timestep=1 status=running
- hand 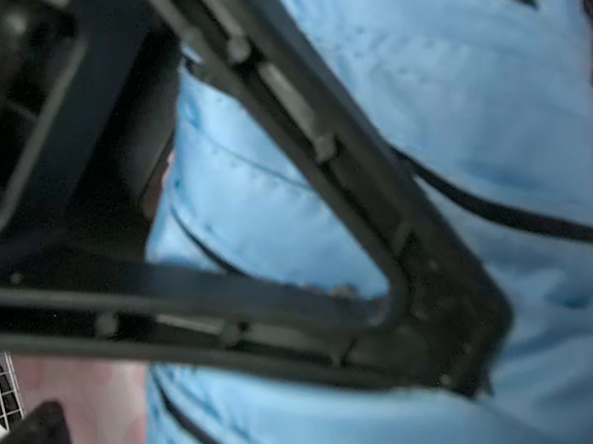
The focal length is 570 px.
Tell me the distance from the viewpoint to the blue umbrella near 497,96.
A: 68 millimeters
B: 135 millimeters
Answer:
A
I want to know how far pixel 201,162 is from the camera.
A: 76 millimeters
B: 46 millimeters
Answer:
A
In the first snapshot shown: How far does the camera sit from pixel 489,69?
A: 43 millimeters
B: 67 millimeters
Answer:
B
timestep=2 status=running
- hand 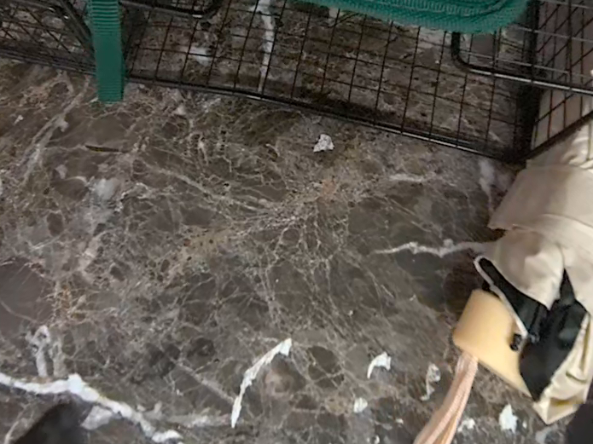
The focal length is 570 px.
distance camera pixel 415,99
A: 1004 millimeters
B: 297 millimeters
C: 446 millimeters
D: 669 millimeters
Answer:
B
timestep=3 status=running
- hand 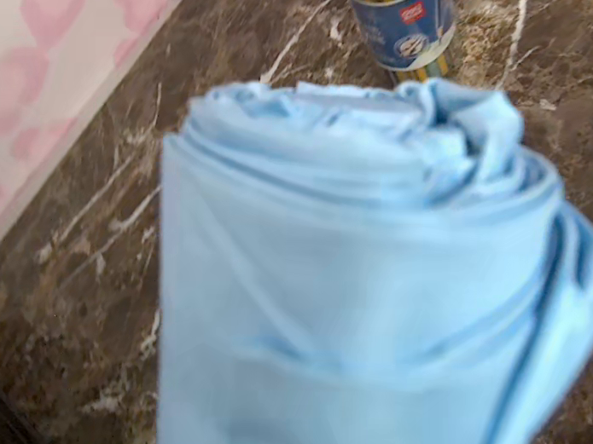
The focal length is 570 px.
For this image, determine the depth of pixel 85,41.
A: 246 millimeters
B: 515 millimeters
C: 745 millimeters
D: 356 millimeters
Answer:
B
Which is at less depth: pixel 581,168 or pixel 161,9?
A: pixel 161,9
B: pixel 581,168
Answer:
B
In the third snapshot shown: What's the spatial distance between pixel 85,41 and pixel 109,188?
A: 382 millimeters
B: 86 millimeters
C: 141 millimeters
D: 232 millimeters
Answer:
C
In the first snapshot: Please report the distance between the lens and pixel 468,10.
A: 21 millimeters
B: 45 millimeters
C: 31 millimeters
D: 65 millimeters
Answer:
D
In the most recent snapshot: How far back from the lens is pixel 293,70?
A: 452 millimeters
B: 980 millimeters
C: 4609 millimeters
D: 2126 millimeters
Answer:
A
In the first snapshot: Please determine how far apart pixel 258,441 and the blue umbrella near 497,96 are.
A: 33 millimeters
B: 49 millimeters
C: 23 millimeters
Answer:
B
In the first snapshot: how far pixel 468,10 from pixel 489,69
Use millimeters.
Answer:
7 millimeters.
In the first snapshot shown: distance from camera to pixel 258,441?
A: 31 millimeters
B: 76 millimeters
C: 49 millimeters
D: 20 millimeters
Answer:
B
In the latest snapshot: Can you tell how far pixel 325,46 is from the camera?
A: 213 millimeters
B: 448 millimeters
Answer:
B
